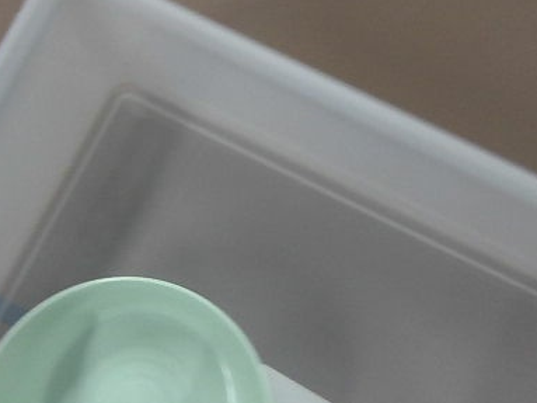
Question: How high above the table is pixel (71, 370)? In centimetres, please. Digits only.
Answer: 0.0

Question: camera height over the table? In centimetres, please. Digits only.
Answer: 31.2

